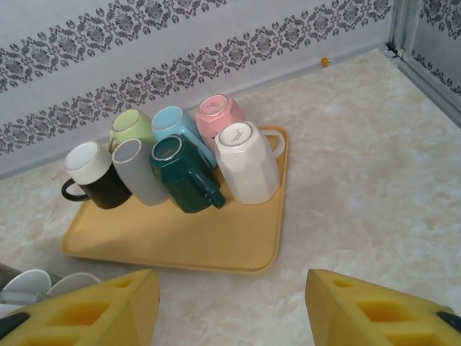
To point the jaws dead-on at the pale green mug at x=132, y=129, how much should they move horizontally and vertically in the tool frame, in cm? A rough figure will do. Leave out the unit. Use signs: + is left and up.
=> 16, -6
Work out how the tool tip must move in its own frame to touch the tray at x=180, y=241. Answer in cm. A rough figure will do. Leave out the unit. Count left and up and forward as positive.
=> 8, -21, 28
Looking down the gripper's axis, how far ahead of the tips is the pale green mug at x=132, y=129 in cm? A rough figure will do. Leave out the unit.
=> 39
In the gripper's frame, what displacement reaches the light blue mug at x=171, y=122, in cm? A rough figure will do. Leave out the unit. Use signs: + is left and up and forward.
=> 9, -5, 37
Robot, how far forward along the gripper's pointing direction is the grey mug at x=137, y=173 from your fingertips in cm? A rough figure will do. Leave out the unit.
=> 33
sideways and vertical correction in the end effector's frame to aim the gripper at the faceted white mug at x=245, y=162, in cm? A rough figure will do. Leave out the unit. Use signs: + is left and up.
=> -2, -7
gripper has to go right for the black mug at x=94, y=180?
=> No.
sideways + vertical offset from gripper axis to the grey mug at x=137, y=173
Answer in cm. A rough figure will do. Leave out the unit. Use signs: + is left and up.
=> 14, -11
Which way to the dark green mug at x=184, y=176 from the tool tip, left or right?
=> left
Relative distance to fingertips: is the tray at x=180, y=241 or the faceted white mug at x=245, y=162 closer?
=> faceted white mug
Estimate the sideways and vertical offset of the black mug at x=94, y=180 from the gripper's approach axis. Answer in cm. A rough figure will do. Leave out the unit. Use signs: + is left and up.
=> 23, -14
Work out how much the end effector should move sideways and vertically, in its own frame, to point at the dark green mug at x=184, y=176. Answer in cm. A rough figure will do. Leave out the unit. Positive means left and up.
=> 6, -10
